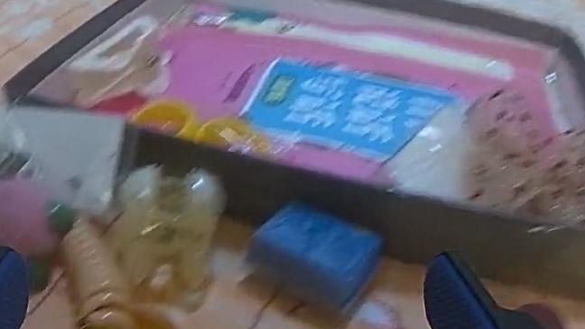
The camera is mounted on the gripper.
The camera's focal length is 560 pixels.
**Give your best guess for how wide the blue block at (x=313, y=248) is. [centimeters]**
4.6 cm

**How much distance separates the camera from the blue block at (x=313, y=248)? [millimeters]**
193 mm

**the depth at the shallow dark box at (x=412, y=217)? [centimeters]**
20.1 cm

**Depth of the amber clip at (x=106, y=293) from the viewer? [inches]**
6.6 in

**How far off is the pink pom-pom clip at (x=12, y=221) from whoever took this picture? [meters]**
0.185 m

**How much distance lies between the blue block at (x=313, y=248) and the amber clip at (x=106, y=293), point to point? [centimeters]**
7.5 cm

